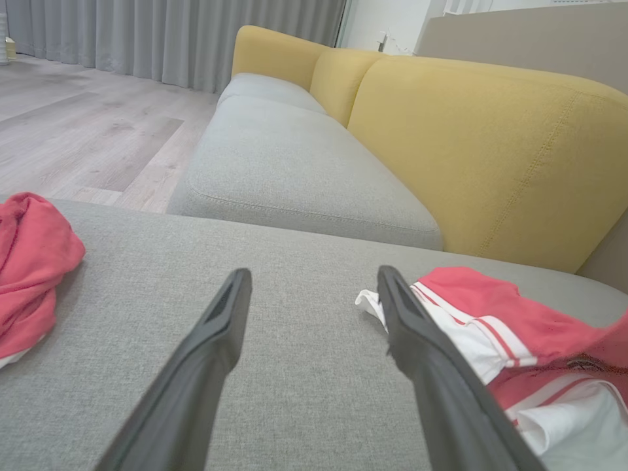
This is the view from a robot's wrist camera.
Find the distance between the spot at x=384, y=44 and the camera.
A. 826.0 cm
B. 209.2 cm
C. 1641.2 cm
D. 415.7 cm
B. 209.2 cm

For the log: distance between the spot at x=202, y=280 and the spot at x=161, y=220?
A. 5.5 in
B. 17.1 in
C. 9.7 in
A. 5.5 in

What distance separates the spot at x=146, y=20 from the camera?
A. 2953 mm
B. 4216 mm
A. 2953 mm

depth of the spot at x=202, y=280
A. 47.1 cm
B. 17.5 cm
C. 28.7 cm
C. 28.7 cm

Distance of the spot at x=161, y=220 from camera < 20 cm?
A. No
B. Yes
A. No

